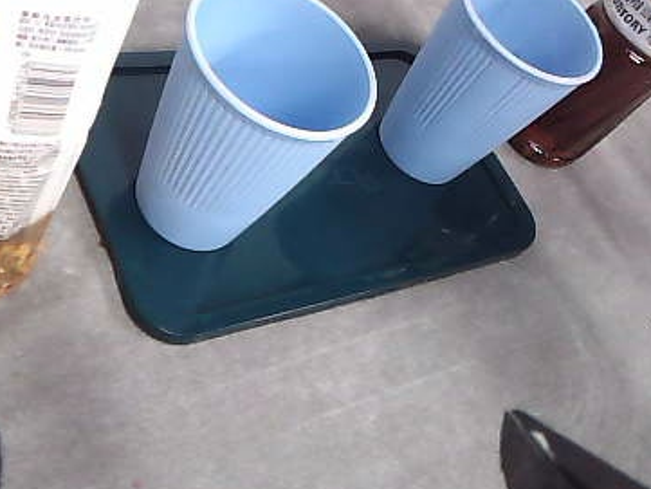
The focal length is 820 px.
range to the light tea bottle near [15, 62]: 21.8 centimeters
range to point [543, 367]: 46.3 centimeters
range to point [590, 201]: 56.7 centimeters
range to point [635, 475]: 45.3 centimeters
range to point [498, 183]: 51.9 centimeters
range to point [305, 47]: 36.2 centimeters
